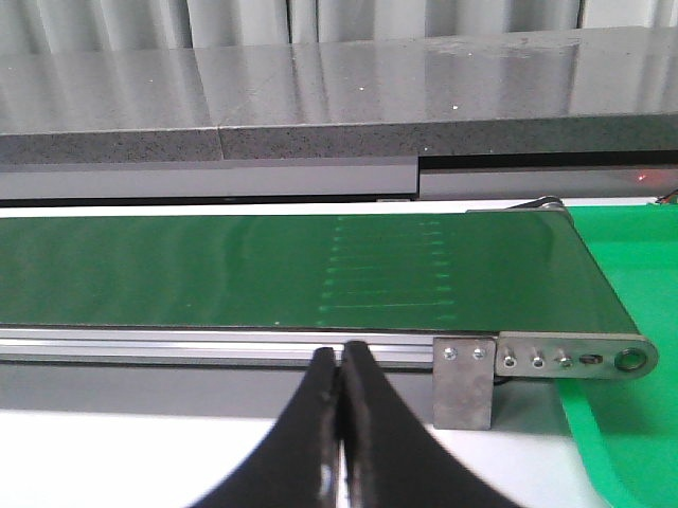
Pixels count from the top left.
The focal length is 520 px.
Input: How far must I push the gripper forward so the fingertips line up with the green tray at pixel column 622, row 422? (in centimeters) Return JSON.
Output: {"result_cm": 15.6}
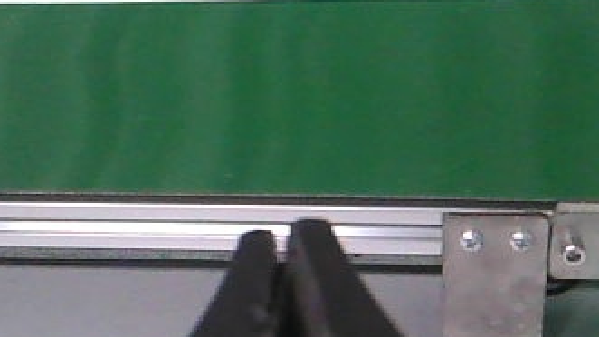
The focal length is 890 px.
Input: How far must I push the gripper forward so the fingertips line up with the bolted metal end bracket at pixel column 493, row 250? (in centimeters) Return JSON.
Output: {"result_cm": 15.1}
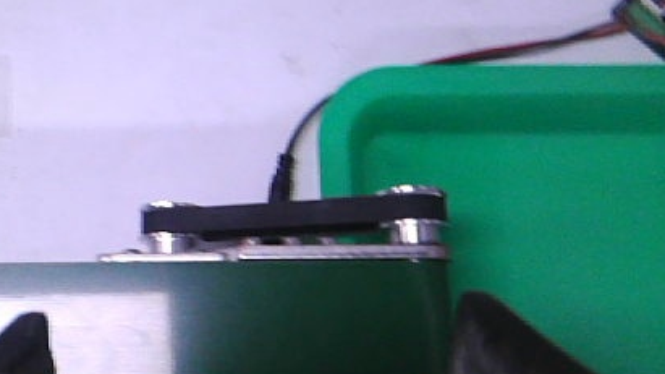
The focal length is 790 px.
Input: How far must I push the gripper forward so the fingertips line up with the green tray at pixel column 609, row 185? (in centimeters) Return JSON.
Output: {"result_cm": 23.9}
